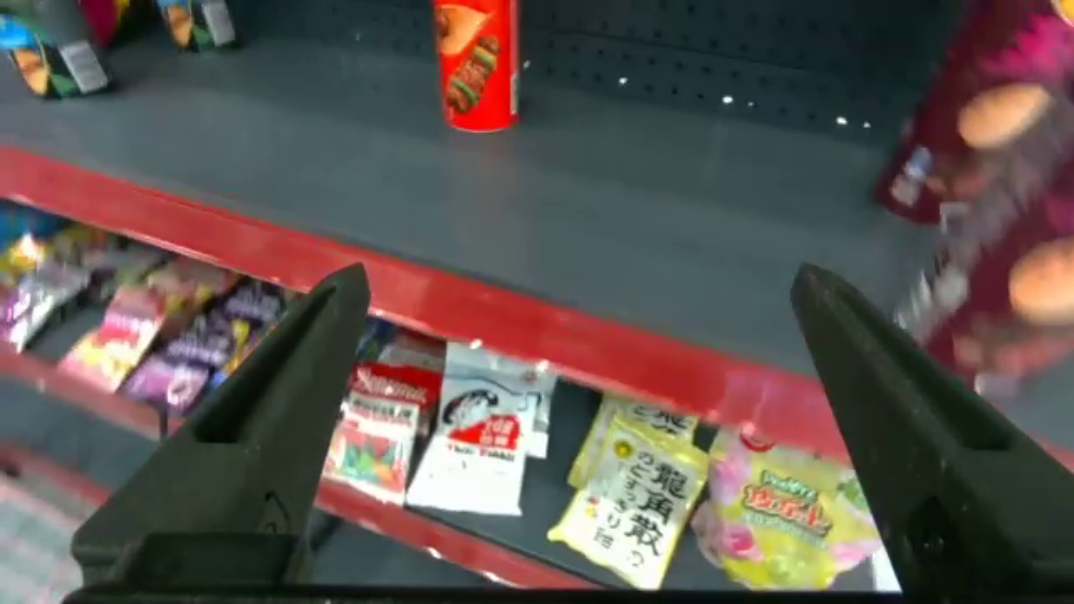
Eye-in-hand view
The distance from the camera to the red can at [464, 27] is 411 millimeters.
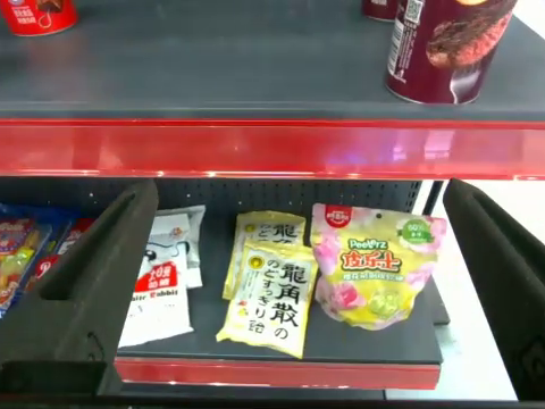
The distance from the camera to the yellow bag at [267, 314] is 588 millimeters.
